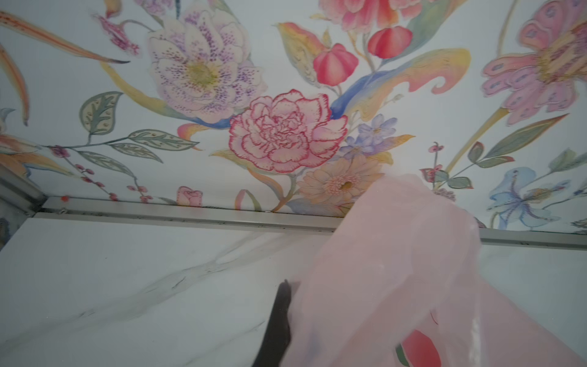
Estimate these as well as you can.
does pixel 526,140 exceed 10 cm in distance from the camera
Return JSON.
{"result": true}
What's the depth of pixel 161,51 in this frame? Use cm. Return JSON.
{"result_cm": 19.6}
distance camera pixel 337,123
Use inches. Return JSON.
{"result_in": 10.2}
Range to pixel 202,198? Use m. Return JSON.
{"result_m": 0.376}
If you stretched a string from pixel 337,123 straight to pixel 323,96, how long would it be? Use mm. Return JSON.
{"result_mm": 42}
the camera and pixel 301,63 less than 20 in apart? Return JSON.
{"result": true}
